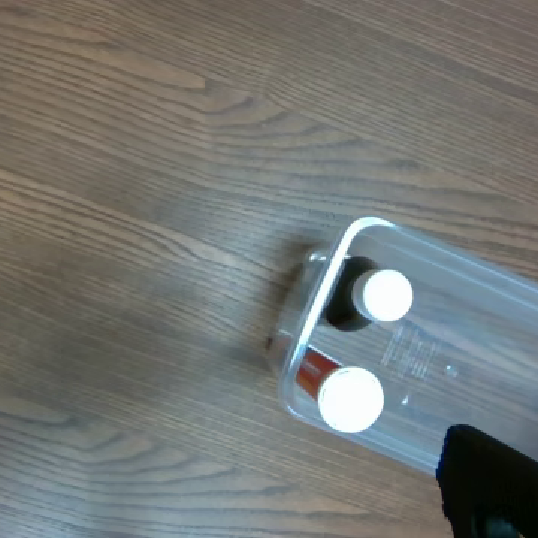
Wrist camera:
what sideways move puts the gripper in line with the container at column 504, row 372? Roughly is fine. right: 25 centimetres
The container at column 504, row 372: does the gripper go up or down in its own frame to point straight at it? down
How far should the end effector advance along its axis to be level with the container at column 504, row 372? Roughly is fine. approx. 25 centimetres
